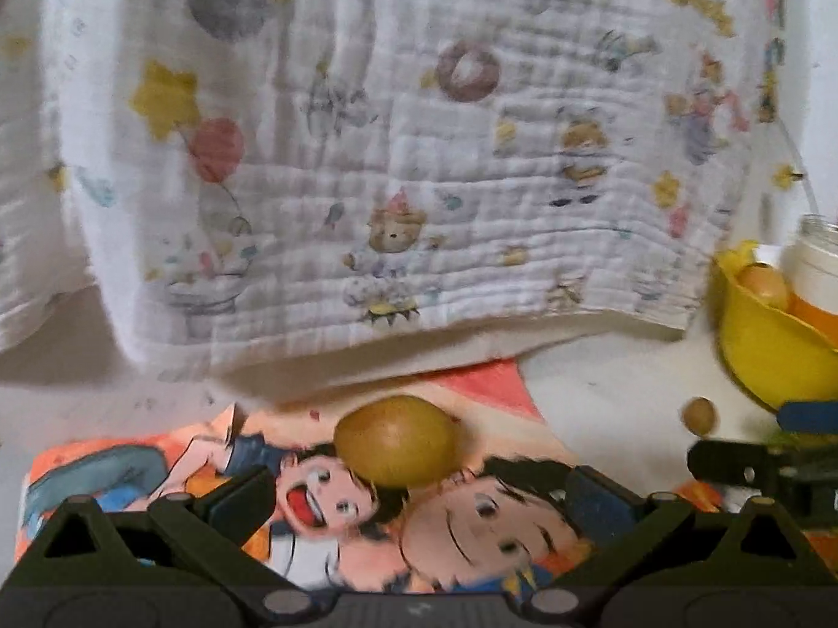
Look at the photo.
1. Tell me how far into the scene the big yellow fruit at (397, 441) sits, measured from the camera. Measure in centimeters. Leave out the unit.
24.3
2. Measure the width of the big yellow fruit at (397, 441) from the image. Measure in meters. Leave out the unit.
0.072
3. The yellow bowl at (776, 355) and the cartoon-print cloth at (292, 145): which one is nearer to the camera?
cartoon-print cloth
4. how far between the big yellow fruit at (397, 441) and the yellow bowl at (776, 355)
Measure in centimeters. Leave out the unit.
29.5
